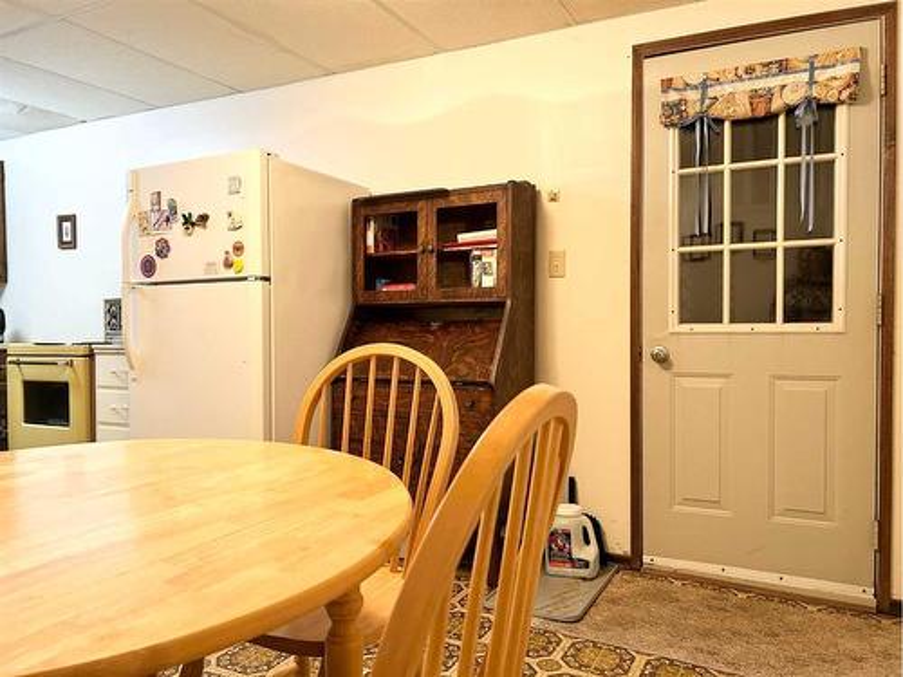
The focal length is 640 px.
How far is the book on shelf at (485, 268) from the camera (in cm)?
279.7
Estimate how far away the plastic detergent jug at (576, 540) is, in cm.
268.4
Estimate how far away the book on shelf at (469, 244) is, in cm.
282.8
